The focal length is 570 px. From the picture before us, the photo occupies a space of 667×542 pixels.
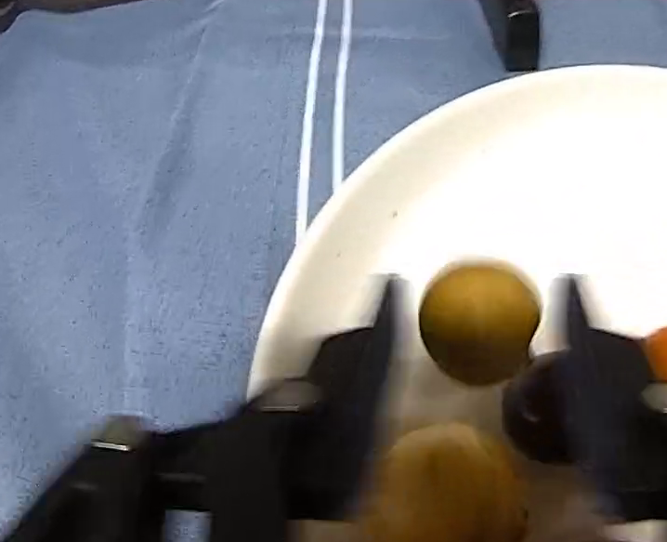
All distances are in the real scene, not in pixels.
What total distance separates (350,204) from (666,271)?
0.353 feet

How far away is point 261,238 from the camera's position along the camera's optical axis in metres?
0.20

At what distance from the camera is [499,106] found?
17.8 centimetres

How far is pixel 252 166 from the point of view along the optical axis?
0.704ft

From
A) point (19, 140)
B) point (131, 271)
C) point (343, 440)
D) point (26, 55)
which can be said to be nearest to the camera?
point (343, 440)

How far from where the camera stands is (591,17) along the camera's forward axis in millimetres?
238

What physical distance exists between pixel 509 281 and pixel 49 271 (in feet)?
0.55

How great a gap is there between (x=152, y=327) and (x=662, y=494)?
0.16m

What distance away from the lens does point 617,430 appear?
0.07 meters

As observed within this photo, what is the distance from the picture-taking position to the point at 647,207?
0.18 m

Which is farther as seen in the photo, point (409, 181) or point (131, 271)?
point (131, 271)

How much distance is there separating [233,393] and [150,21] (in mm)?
199

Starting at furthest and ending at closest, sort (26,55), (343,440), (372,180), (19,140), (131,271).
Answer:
(26,55) > (19,140) > (131,271) > (372,180) > (343,440)

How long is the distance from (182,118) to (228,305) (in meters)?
0.09

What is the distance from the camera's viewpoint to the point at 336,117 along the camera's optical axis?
0.741 feet

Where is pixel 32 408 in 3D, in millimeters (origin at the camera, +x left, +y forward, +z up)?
(103, 171, -51)

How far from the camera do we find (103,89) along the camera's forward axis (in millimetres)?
242

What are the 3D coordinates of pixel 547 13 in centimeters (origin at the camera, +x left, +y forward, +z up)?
(-10.2, 24.3, 12.4)

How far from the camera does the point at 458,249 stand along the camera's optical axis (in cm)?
17.5

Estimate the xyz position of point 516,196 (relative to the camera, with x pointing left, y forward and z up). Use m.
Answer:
(-0.060, 0.180, 0.024)

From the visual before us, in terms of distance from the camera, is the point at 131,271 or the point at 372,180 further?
the point at 131,271

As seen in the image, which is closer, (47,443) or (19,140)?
(47,443)

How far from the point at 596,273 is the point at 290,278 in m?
0.10
